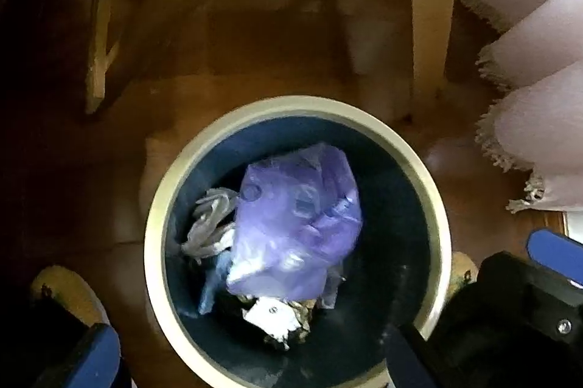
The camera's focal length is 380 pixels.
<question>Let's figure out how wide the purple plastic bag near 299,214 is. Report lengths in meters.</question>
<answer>0.110 meters</answer>
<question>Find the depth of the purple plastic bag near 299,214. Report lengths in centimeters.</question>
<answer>30.9 centimeters</answer>
